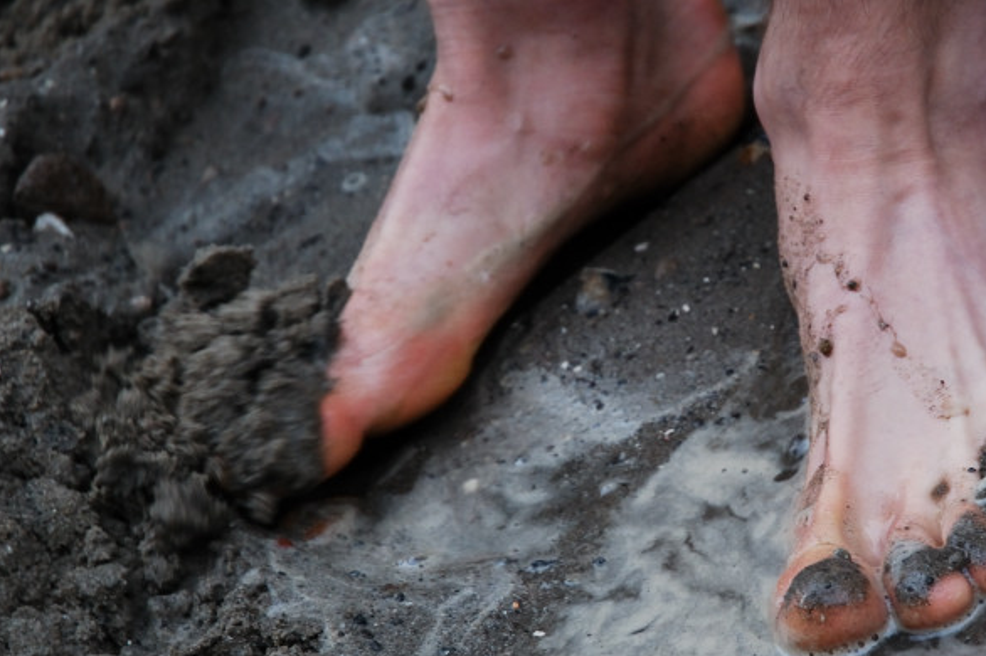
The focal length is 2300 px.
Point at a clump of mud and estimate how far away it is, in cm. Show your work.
Location: (224, 401)
Edge pixels: (152, 539), (296, 280)
Size in the image = √((296 - 152)² + (539 - 280)²) = 296 px
Real size ≈ 9.5 cm
Distance = focal length × real size / size in the image = 2300 × 9.5 / 296 = 73.8 cm
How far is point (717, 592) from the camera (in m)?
0.66
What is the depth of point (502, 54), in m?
0.79
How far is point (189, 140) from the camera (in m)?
0.93
